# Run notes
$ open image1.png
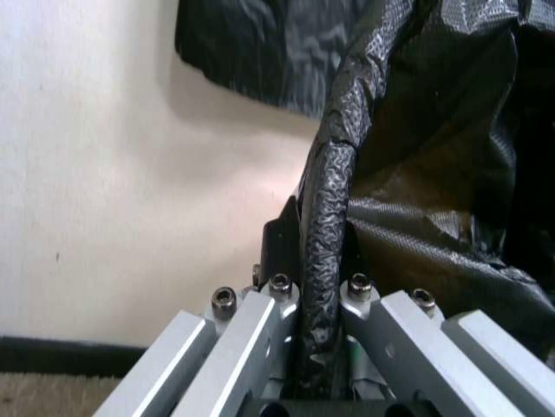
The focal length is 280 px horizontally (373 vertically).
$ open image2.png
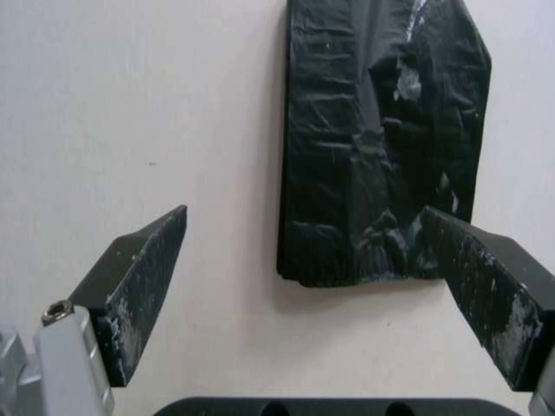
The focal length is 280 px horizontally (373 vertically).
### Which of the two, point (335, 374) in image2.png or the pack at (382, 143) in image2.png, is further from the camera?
Point (335, 374) in image2.png is more distant.

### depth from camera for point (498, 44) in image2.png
About 40.6 cm from the camera.

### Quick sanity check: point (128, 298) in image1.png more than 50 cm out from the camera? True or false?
False.

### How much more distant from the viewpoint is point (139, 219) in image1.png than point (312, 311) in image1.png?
24.4 cm farther.

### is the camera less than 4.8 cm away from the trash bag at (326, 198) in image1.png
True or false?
False.

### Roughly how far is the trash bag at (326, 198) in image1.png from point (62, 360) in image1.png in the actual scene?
About 45.7 cm.

